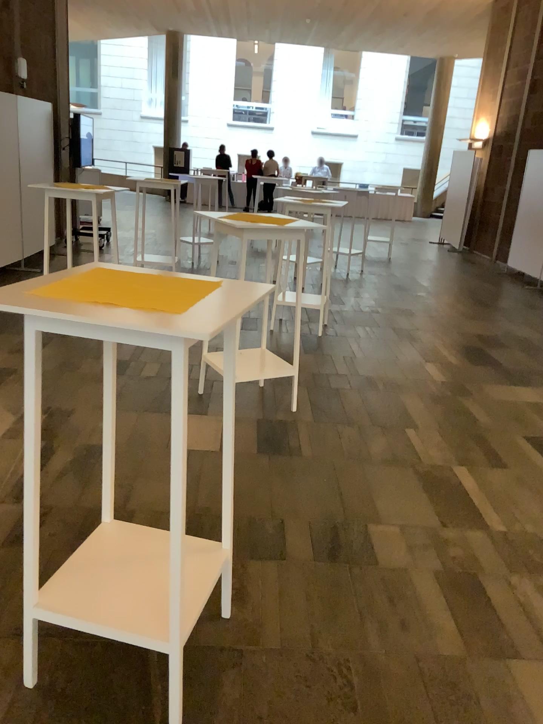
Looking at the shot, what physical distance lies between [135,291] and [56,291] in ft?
0.64

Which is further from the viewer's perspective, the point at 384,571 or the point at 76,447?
the point at 76,447

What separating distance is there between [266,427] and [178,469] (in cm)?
203

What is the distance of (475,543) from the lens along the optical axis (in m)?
2.64

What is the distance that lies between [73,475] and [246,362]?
1364 mm

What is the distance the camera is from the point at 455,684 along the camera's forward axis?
1.91m

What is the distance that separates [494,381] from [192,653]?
3.42m

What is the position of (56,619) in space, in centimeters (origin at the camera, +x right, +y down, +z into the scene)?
(-61, 73, 169)

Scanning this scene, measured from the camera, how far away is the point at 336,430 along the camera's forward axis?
364cm

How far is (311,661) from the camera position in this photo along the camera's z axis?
76.7 inches

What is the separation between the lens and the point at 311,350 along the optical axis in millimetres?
4973

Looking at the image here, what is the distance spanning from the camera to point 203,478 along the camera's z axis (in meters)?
2.90

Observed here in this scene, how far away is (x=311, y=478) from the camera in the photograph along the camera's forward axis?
3.07 m

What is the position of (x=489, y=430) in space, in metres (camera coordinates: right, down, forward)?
(1.37, 0.44, 3.81)

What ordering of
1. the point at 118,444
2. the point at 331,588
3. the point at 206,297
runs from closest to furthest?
the point at 206,297 < the point at 331,588 < the point at 118,444

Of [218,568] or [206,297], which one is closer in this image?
[206,297]

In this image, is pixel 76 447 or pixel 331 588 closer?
pixel 331 588

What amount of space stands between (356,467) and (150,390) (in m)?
1.57

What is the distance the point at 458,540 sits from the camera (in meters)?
2.66

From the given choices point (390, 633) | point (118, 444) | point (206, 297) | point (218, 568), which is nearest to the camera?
point (206, 297)

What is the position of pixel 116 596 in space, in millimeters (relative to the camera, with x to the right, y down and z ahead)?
(-456, 689, 1750)

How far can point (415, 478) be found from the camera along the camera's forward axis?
3.17 meters

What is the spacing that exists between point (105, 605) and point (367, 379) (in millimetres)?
3073
